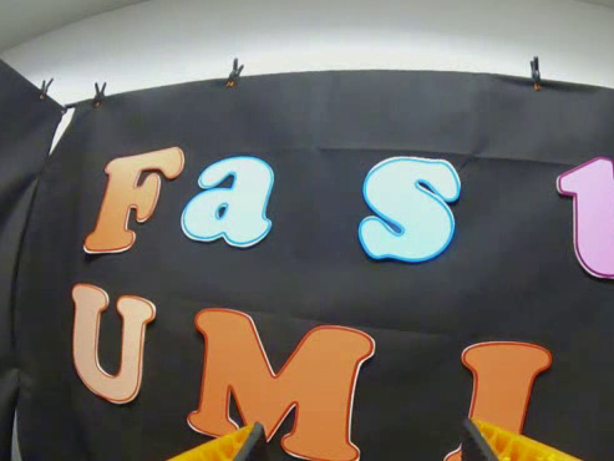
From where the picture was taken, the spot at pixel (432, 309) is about 0.616m away.
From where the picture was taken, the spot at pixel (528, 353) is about 0.550m away.
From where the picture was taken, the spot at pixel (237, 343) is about 0.661m away.
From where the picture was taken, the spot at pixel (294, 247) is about 0.713m away.
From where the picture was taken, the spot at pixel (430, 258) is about 0.657m away.
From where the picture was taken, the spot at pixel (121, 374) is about 0.706m away.
